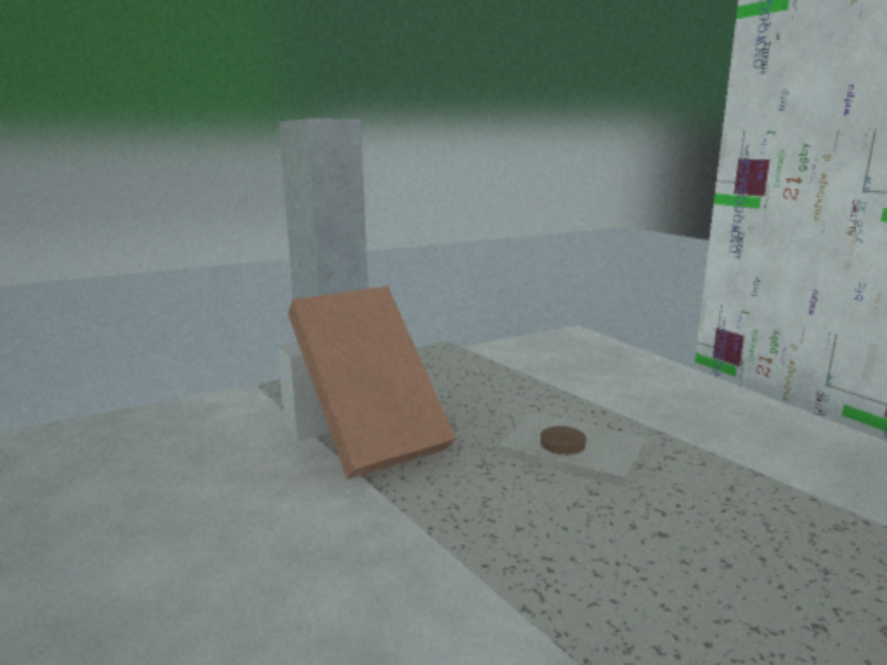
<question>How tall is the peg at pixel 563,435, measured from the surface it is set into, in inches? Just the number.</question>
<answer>0.3</answer>
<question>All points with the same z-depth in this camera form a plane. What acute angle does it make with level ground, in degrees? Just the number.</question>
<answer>73</answer>
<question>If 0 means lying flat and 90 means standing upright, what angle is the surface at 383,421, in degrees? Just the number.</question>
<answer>43</answer>
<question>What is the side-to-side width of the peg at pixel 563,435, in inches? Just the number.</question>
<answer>1.5</answer>
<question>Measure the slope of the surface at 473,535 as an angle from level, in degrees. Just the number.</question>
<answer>0</answer>
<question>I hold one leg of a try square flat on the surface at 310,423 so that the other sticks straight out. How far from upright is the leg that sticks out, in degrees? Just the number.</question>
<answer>90</answer>
